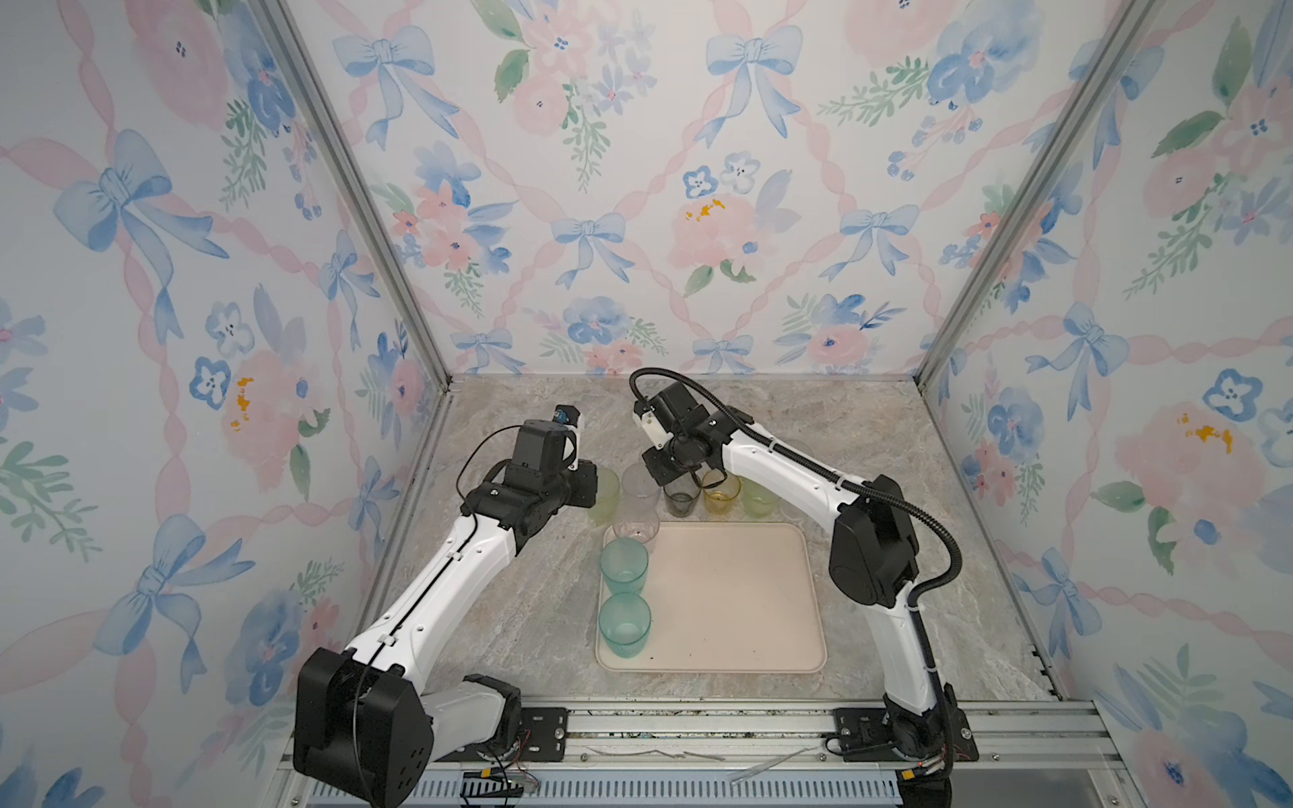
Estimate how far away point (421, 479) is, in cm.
108.1
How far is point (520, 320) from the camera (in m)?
1.158
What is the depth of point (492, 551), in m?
0.523
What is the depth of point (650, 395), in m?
1.222
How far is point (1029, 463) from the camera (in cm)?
93.8
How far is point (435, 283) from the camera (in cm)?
107.5
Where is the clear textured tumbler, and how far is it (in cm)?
(640, 521), 95.6 cm
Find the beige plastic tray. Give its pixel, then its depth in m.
(742, 599), 0.890 m
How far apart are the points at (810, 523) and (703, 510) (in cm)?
21.2
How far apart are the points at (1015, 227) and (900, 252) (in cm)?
19.7
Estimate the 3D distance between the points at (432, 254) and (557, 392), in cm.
39.4
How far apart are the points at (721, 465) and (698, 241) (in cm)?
53.8
